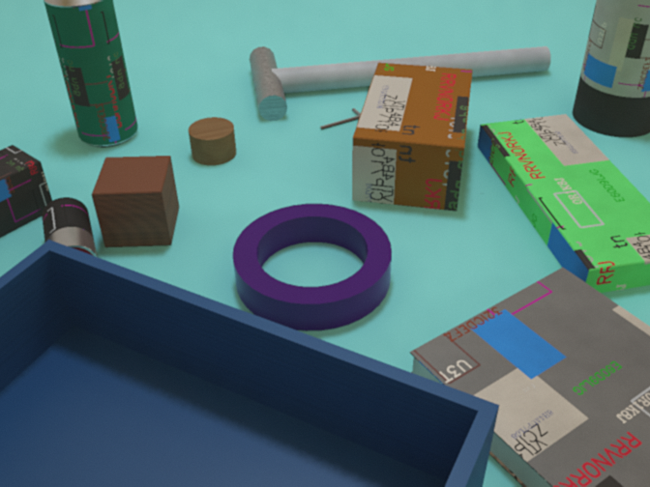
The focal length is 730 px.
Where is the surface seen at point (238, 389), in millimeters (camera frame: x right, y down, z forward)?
(-50, 85, 427)

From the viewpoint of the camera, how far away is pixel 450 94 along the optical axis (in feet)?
1.97

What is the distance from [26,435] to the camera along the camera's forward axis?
1.343 feet

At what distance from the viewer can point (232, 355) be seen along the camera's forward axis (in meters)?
0.41

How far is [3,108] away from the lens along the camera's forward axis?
71.6 centimetres

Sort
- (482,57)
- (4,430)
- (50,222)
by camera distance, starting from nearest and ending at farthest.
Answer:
(4,430), (50,222), (482,57)

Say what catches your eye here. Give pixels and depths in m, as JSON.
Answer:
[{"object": "box", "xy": [412, 136], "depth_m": 0.549}, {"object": "cylinder", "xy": [212, 141], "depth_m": 0.615}]

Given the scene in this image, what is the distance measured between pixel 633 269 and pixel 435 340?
0.15m

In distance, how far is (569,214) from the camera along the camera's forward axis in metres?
0.53

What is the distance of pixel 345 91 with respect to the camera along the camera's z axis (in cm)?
73.5

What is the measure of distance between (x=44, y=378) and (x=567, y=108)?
0.52 meters

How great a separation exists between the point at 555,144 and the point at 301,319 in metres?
0.28

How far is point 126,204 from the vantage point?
0.52 meters

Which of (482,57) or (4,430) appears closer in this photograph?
(4,430)

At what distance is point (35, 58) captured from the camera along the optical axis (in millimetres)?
806

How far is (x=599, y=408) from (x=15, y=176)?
42.7cm

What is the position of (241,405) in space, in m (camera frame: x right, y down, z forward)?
(-0.048, 0.093, 0.423)
